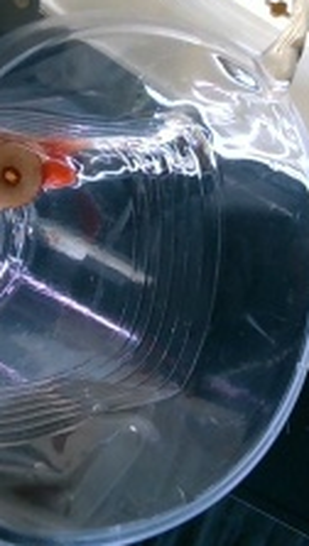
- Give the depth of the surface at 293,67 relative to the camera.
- 0.138 m
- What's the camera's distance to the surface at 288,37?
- 0.130 m
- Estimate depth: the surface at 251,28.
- 0.136 m
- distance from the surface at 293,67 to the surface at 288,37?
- 0.009 m
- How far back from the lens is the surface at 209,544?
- 1.903 m
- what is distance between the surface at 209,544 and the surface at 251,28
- 2.023 m
